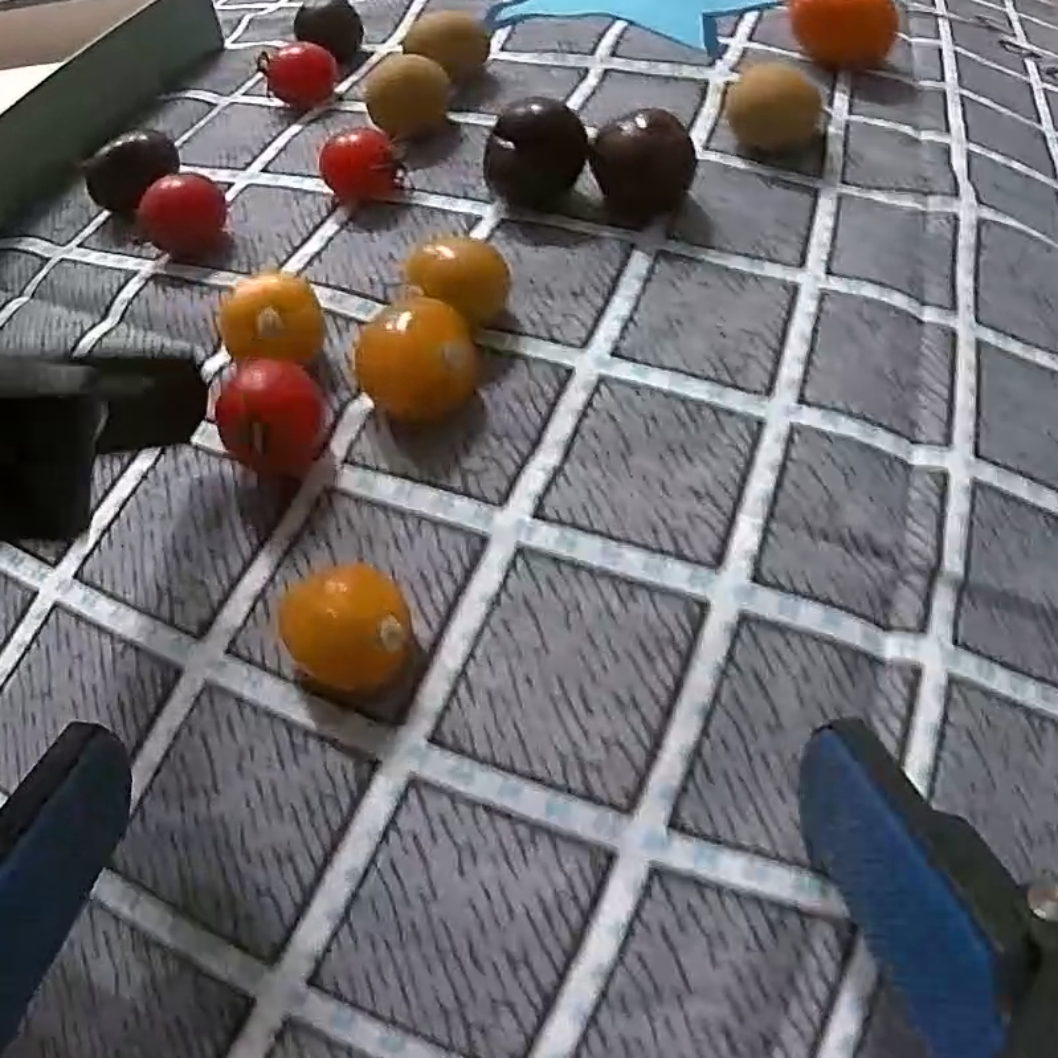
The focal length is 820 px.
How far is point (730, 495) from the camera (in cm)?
14.2
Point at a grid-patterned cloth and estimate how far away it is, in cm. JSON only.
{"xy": [478, 991], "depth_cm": 10.1}
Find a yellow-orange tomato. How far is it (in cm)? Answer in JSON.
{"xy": [346, 633], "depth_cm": 12.2}
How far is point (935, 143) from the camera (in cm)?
19.8
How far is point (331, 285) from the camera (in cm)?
18.5
